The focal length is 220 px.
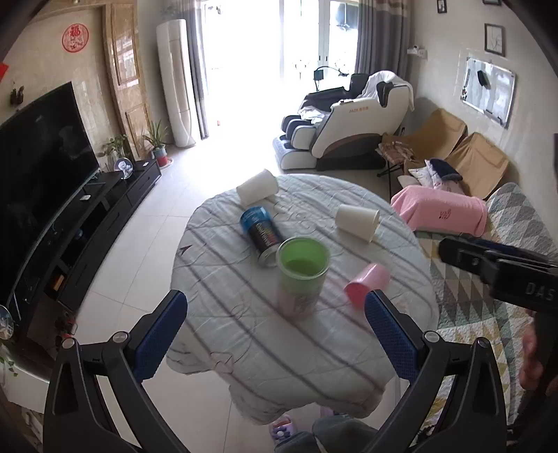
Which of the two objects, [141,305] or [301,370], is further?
[141,305]

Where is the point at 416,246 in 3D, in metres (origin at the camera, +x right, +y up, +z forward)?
(0.346, -0.040, 0.439)

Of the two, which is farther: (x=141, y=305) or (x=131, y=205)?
(x=131, y=205)

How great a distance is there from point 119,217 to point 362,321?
70.45 inches

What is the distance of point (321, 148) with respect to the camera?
1.77 meters

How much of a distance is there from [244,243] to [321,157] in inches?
64.82

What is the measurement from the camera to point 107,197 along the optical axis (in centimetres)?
136.8

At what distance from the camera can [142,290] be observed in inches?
43.67

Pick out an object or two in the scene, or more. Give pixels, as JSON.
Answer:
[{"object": "green-lined tumbler", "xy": [301, 275]}]

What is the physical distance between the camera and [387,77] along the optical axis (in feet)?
4.96

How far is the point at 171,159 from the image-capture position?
2269mm

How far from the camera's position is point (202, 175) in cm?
196.4

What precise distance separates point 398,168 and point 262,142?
62.76 inches

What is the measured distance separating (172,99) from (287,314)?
271.2 cm

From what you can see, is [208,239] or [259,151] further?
[259,151]

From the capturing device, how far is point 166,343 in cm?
8.1

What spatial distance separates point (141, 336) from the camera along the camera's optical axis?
6.8 cm

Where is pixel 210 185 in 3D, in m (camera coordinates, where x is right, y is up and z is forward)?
(-0.571, 0.394, 1.844)
